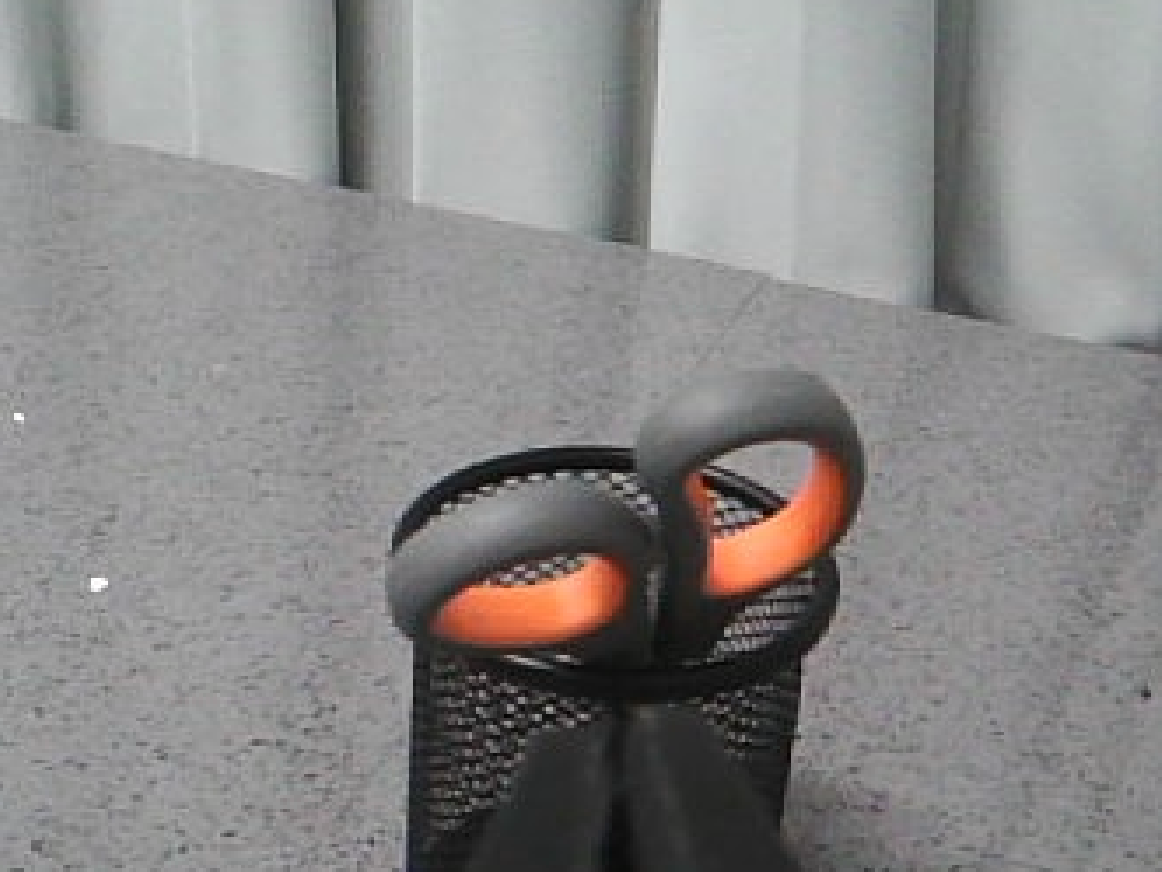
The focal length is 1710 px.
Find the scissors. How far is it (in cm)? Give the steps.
Pixel: (586, 548)
Opposite edges: (453, 647), (858, 439)
Apparent size = sqrt((858 - 453)**2 + (647 - 439)**2) = 455 px
Physical size ~ 7.9 cm
Distance from the camera = focal length * physical size / apparent size = 1710 * 7.9 / 455 = 29.7 cm
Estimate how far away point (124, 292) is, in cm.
66.3
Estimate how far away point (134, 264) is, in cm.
68.8
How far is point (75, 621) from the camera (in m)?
0.46
